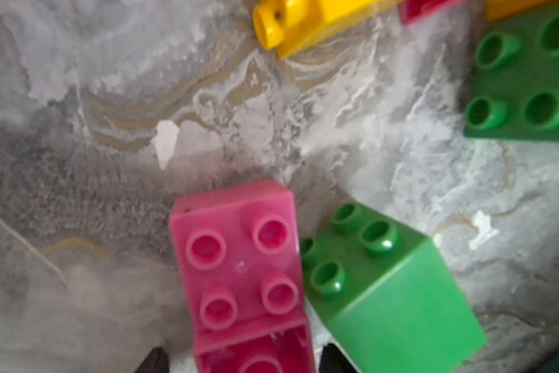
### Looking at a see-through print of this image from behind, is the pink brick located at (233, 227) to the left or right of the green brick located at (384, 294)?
right

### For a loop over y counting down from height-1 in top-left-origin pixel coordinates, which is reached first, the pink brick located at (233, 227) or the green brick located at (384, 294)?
the green brick

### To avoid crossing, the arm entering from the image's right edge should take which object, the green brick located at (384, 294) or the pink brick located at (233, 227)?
the green brick

